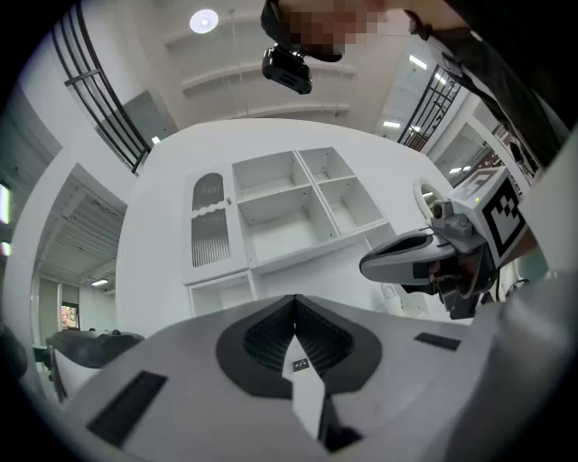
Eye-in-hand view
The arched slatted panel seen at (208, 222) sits 22.7 inches from the camera.
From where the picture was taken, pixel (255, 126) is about 53.0 inches away.
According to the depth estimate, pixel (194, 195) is 25.1 inches from the camera.
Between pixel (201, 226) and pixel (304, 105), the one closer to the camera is pixel (201, 226).
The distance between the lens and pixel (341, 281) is 28.8 inches.
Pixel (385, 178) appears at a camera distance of 42.1 inches.
